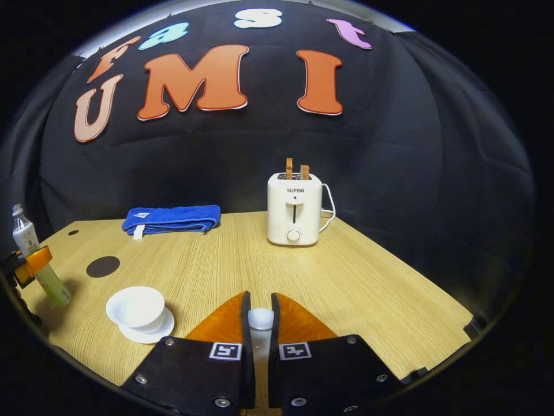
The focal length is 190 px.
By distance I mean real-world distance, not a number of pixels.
[request] Checking: how far is pixel (244,106) from pixel (252,96)?
[reply] 50 mm
[request] Find the white toaster and give the pixel.
[reply] (294,209)
[request] Depth of the folded blue towel from the viewer?
[reply] 563 mm
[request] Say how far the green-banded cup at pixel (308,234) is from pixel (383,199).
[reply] I can't spot any green-banded cup.
